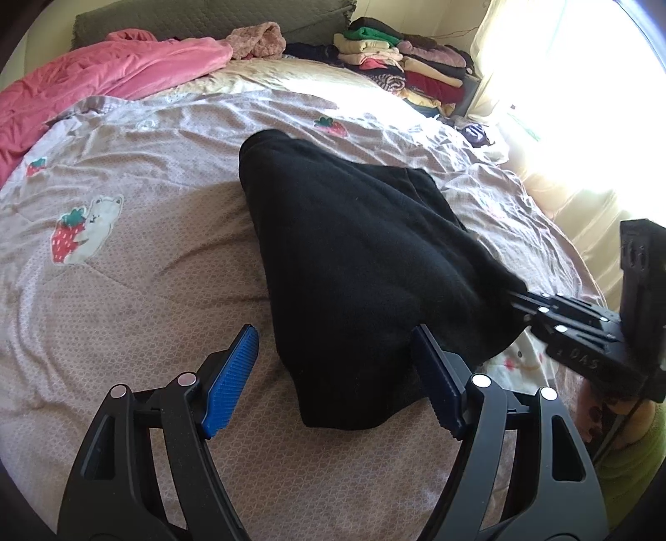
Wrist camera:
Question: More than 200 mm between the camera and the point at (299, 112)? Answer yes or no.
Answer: Yes.

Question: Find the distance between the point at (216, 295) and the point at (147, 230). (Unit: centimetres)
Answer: approx 9.6 cm

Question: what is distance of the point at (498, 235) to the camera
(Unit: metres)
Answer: Its depth is about 0.314 m.

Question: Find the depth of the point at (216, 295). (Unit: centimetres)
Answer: The point at (216, 295) sits about 16.5 cm away.

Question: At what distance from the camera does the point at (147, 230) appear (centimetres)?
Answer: Around 17.9 cm.

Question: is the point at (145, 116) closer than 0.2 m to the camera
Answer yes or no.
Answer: No.

